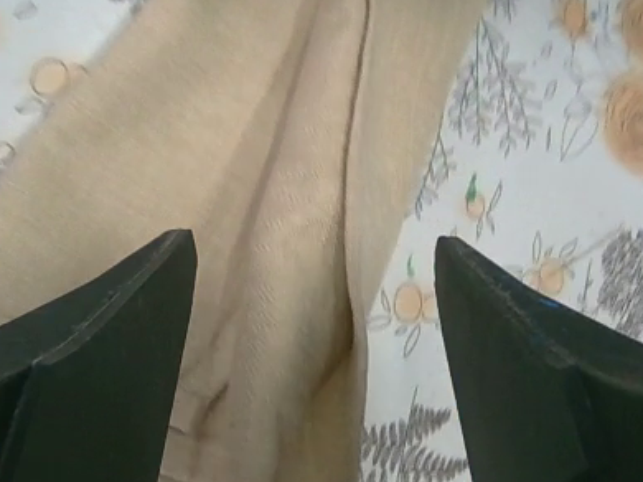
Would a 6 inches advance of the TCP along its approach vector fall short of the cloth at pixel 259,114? No
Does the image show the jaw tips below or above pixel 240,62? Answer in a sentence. The jaw tips appear below pixel 240,62 in the image.
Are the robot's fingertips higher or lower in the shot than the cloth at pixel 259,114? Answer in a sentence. The robot's fingertips are lower in the shot.
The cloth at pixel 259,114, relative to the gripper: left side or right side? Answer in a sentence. From the hand's current position, the cloth at pixel 259,114 is to the left.
